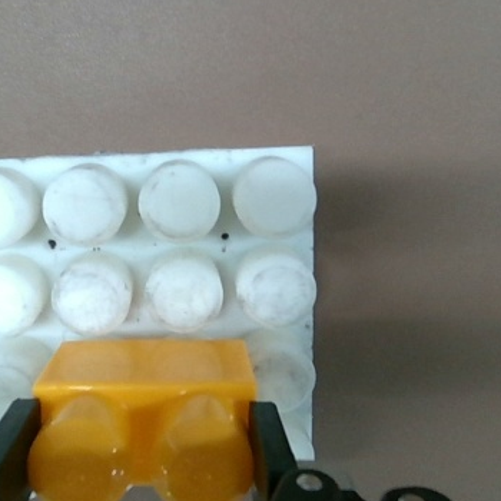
Across, is the yellow block at (151,411) bigger than 0.1 meters?
No
